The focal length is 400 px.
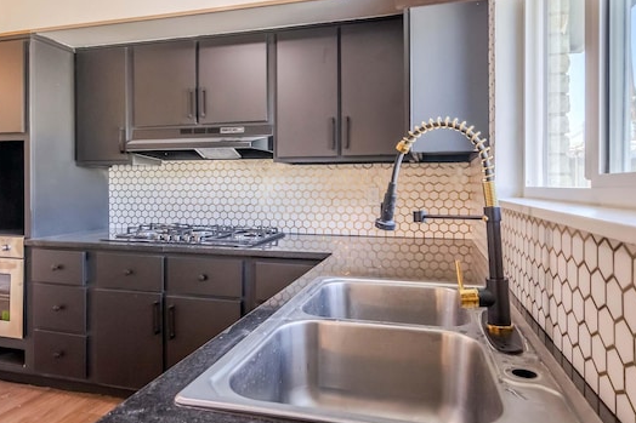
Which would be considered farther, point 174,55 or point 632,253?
point 174,55

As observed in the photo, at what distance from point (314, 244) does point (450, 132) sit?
36.7 inches

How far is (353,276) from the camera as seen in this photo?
1.42 m

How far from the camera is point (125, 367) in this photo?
227cm

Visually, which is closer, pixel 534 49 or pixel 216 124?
pixel 534 49

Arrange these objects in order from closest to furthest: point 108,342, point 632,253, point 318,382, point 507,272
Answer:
point 632,253 < point 318,382 < point 507,272 < point 108,342

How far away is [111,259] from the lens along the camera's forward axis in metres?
2.27

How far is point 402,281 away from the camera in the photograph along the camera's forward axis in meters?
1.35

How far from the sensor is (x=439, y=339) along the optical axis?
2.98ft

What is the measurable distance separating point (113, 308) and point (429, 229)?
6.39 feet

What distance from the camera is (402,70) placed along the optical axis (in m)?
2.24

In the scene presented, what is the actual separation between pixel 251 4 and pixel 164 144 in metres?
0.99

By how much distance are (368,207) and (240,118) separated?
0.99 meters

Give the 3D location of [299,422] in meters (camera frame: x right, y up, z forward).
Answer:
(-0.03, -0.28, 0.54)

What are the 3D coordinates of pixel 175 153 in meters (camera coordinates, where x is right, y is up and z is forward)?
(-1.00, 0.41, 2.71)

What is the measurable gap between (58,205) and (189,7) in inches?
61.7

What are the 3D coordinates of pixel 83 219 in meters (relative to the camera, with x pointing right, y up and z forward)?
(-1.68, -0.06, 2.75)

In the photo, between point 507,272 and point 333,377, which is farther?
point 507,272

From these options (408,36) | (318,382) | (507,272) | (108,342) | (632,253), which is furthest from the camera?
(108,342)

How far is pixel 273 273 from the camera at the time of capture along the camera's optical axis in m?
2.07

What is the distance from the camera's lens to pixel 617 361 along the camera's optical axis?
585 millimetres

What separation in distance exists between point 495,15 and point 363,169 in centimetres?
120

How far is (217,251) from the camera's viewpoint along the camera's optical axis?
83.8 inches
